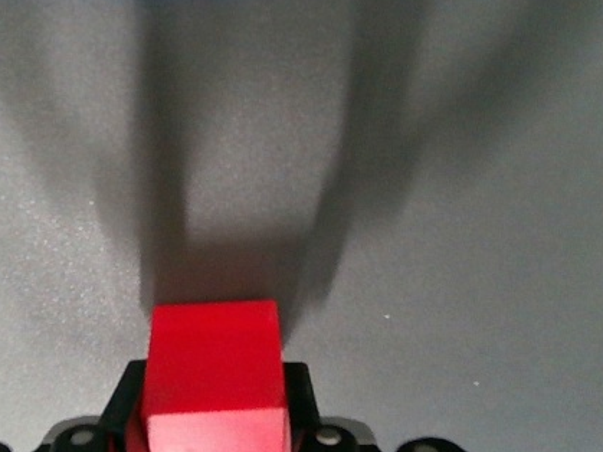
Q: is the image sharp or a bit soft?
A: A bit soft and grainy
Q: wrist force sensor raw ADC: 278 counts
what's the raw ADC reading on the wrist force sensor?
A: 278 counts
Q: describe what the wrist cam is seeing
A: A red block sits between black gripper parts at the bottom edge, over a plain grey surface with several soft shadows.
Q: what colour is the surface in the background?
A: Grey
Q: Depth to the red cube at (213, 387), please. Use millimetres.
A: 134 millimetres
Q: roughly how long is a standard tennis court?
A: A standard tennis court is about 23.8 metres long.
